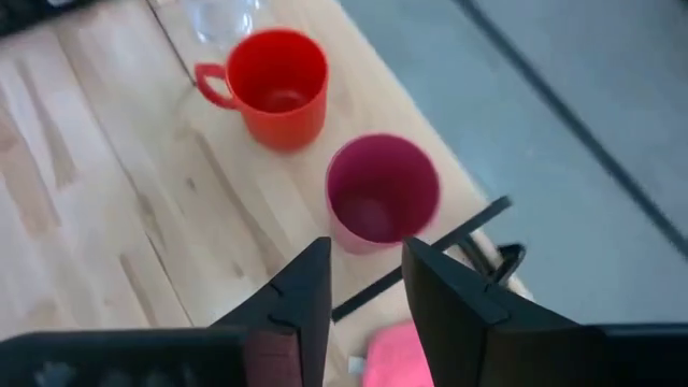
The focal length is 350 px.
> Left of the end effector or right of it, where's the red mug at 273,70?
left
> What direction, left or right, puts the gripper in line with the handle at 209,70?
left
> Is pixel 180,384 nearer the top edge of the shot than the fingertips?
no
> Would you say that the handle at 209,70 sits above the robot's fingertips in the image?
yes
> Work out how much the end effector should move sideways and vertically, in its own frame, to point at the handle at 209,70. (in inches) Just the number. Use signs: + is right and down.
-5.0, -1.9
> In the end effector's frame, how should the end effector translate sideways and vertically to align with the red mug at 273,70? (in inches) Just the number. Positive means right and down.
-3.1, -1.9
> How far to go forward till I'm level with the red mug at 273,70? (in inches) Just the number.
10.4
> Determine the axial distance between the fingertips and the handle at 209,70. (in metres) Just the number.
0.226
